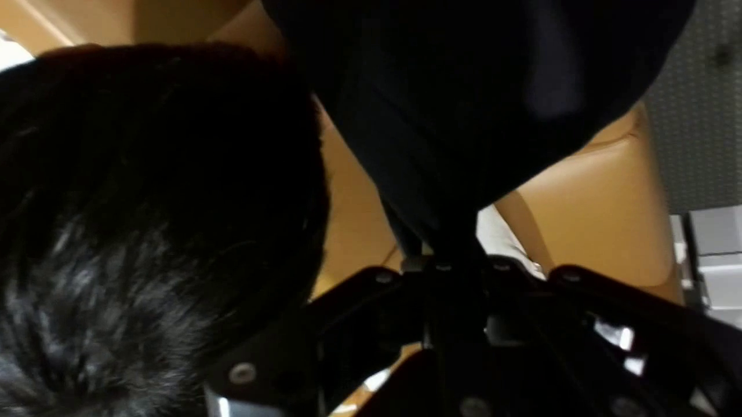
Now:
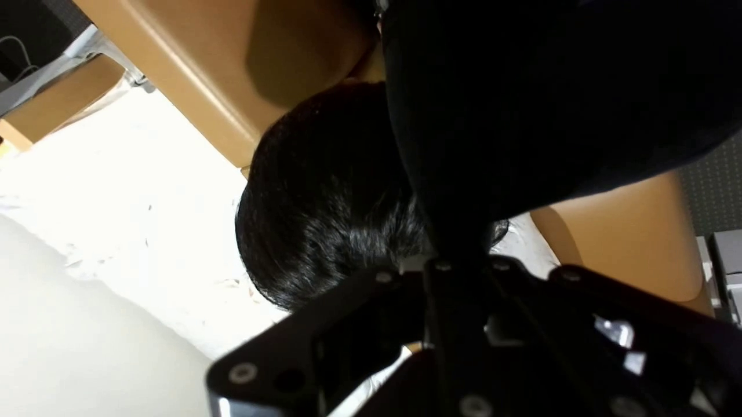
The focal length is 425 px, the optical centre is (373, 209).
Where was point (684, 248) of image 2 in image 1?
[656, 231]
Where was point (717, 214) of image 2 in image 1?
[695, 192]
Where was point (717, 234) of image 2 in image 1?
[694, 213]
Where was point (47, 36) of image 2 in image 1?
out of view
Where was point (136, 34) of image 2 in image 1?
out of view
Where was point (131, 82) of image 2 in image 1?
out of view
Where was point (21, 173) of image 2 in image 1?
out of view
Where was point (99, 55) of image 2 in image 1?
out of view
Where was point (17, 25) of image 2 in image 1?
out of view
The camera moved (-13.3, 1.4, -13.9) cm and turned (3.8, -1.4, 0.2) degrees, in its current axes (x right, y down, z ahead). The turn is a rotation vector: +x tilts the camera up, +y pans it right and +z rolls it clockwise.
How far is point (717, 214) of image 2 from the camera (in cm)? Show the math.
Same point in image 1: (695, 192)
Lens distortion: small
Corrected for the turn = (695, 192) rotated by (-3.8, 1.4, -0.2) degrees = (711, 219)
Shift in x = 711 − 717 = -6 px, too small to triangulate
Depth ≈ 160.7 cm
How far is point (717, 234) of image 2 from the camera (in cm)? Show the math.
Same point in image 1: (694, 213)
Lens distortion: small
Corrected for the turn = (694, 213) rotated by (-3.8, 1.4, -0.2) degrees = (712, 240)
Shift in y = 240 − 234 = 6 px, too small to triangulate
Depth ≈ 163.7 cm
